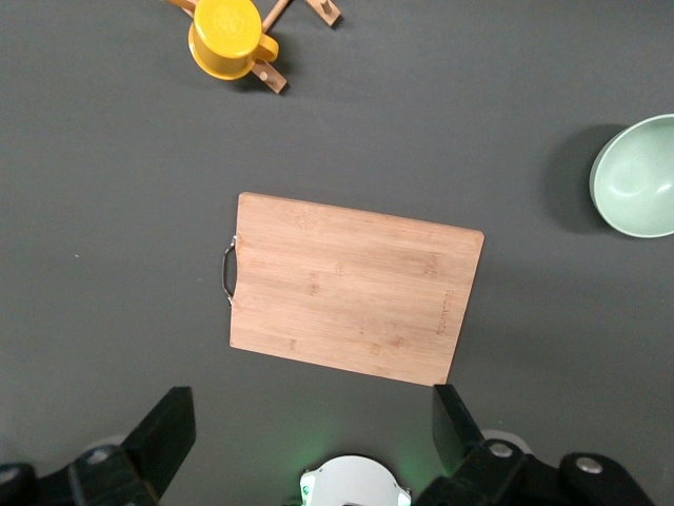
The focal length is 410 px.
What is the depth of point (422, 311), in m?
0.57
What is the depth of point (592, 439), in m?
0.60
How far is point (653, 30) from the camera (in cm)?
45.4
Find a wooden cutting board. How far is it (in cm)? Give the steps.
Position in the image: (344, 289)
Endpoints: (237, 270), (464, 310)
Apparent size = sqrt((464 - 237)^2 + (310 - 270)^2) = 230 px
True size: about 32.4 cm
Depth = focal length * true size / apparent size = 410 * 32.4 / 230 = 57.8 cm
